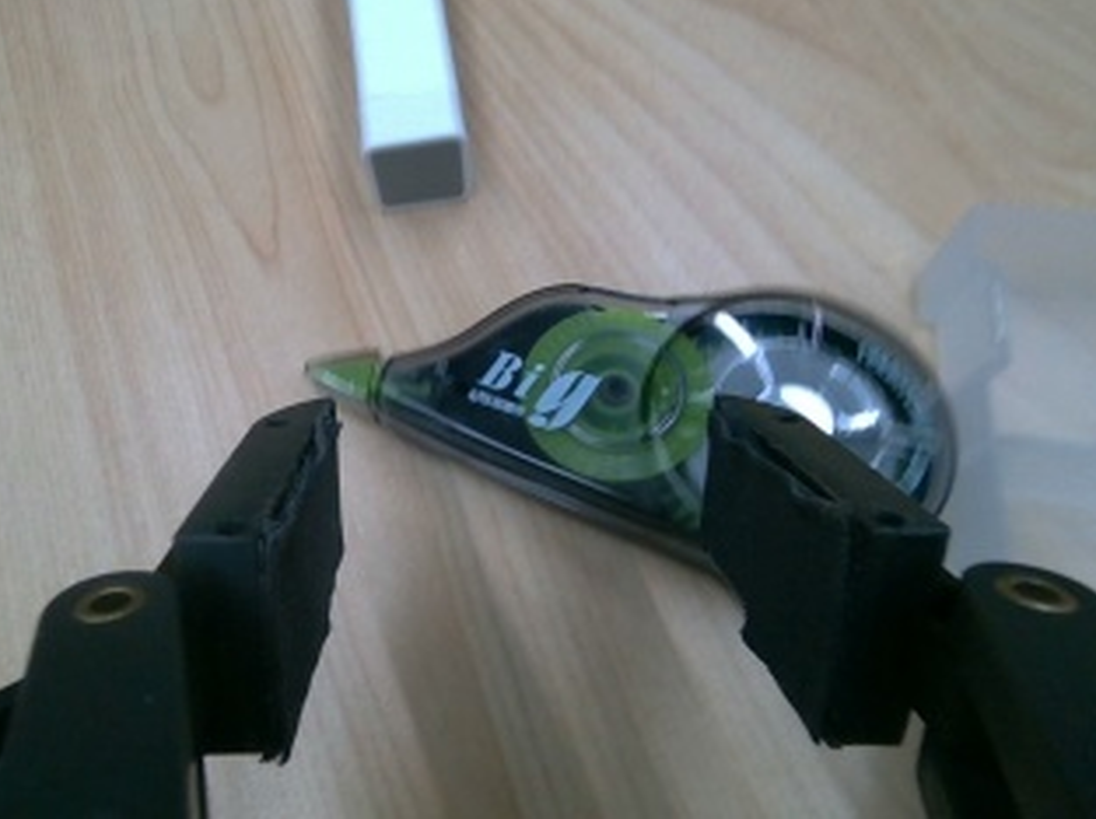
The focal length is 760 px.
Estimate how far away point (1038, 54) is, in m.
0.163
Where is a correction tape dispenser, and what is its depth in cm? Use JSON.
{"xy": [632, 414], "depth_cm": 11.6}
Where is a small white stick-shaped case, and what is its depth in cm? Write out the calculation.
Pixel: (407, 85)
Edges: (359, 94), (457, 85)
Apparent size = √((457 − 359)² + (94 − 85)²) = 98 px
Actual size ≈ 1.9 cm
Depth = focal length × actual size / apparent size = 760 × 1.9 / 98 = 14.7 cm
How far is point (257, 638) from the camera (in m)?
0.069
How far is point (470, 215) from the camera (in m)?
0.155
